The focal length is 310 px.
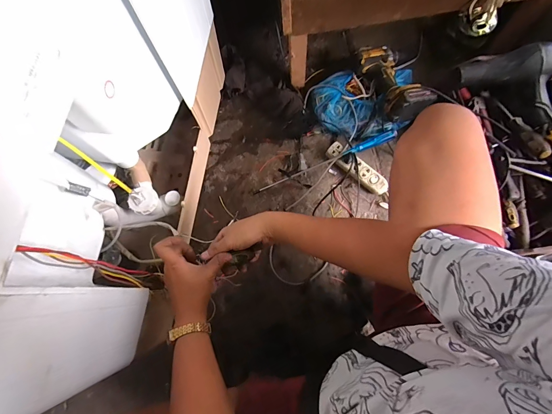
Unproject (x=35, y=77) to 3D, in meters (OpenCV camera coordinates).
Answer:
(-0.186, -0.100, 0.239)

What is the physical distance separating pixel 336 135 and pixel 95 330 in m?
0.694

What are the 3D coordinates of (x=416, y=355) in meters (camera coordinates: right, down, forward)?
(0.156, 0.165, 0.343)

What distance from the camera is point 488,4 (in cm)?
61.6

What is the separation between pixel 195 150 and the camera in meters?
0.651

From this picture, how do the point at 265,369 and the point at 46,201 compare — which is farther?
the point at 265,369

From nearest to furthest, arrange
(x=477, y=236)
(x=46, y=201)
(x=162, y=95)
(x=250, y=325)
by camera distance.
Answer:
(x=46, y=201) → (x=477, y=236) → (x=162, y=95) → (x=250, y=325)

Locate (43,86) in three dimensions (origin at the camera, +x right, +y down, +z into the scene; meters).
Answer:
(-0.186, -0.096, 0.248)

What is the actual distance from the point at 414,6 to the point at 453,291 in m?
0.621

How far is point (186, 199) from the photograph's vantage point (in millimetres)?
631

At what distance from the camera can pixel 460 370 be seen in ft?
0.806

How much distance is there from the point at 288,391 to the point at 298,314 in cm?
25.3

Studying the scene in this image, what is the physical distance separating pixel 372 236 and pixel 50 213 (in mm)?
387

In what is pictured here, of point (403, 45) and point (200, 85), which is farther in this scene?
point (403, 45)

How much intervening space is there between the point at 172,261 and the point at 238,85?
584 mm

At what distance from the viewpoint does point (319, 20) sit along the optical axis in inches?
25.04

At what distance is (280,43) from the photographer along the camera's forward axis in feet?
2.996

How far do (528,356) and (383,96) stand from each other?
0.707 metres

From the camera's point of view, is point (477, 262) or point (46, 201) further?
point (46, 201)

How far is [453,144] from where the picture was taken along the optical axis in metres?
0.495

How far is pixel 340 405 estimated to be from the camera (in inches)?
12.85

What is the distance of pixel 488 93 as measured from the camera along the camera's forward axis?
2.543ft

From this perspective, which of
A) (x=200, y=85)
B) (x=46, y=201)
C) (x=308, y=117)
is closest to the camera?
(x=46, y=201)
